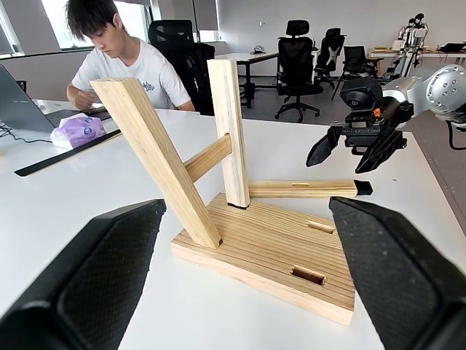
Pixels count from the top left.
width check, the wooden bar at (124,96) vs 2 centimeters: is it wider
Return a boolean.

true

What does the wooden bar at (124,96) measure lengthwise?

21 centimeters

